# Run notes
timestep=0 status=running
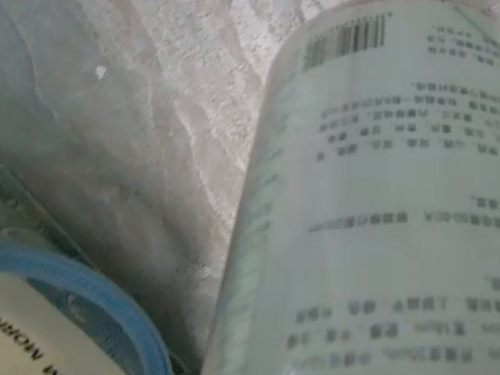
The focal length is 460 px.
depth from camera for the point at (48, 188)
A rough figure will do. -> roughly 0.40 m
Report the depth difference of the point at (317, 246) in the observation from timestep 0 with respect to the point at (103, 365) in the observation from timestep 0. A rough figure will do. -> roughly -0.21 m
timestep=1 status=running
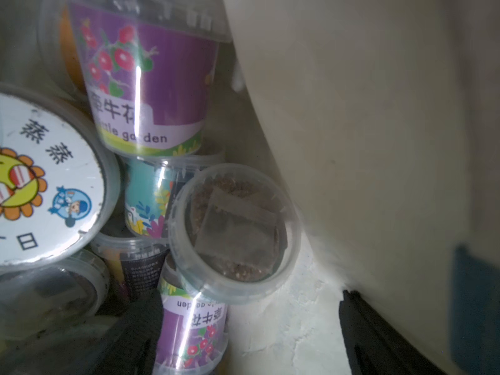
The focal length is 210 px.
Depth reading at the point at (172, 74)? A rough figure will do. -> roughly 0.09 m
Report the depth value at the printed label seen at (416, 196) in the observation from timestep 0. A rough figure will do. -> roughly 0.08 m
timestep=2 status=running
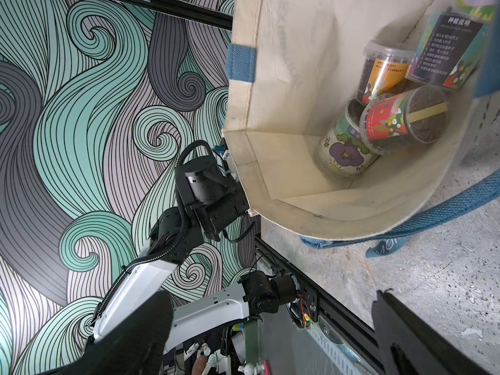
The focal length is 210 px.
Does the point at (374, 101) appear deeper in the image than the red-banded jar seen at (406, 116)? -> yes
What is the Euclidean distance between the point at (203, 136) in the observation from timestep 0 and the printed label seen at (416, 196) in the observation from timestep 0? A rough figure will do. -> roughly 0.24 m
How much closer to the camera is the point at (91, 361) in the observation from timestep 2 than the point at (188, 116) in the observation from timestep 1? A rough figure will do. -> 0.04 m
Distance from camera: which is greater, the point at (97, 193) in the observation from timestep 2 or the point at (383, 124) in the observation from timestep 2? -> the point at (97, 193) in the observation from timestep 2
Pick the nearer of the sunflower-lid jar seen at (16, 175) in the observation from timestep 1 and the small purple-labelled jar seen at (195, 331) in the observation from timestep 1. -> the sunflower-lid jar
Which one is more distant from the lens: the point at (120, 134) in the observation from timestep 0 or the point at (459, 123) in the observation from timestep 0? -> the point at (120, 134) in the observation from timestep 0
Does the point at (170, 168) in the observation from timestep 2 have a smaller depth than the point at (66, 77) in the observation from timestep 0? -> no
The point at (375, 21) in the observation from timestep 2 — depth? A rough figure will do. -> roughly 0.26 m
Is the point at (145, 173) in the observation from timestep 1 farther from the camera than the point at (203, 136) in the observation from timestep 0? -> no
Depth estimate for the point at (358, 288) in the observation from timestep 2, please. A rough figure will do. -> roughly 0.36 m
